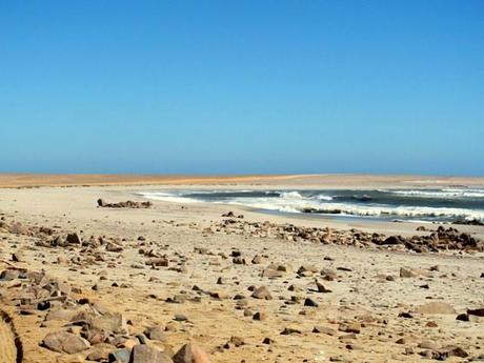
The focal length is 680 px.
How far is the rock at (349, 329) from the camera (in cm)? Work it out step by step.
Edge pixels: (338, 327), (361, 329)
True span: about 27.6 cm
Apparent span = sqrt((361 - 338)^2 + (329 - 327)^2) = 23 px
Distance from the camera = focal length * true span / apparent span = 680 * 27.6 / 23 = 816.0 cm
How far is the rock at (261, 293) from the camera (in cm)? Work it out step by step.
Edge pixels: (251, 295), (272, 297)
True span: about 32.3 cm
Apparent span = sqrt((272 - 251)^2 + (297 - 295)^2) = 21 px
Distance from the camera = focal length * true span / apparent span = 680 * 32.3 / 21 = 1045.9 cm
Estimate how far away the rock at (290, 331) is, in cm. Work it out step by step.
Edge pixels: (280, 332), (301, 332)
True span: about 25.5 cm
Apparent span = 301 - 280 = 21 px
Distance from the camera = focal length * true span / apparent span = 680 * 25.5 / 21 = 825.7 cm
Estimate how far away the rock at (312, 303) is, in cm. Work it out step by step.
Edge pixels: (303, 303), (318, 305)
True span: about 21.4 cm
Apparent span = sqrt((318 - 303)^2 + (305 - 303)^2) = 15 px
Distance from the camera = focal length * true span / apparent span = 680 * 21.4 / 15 = 970.1 cm
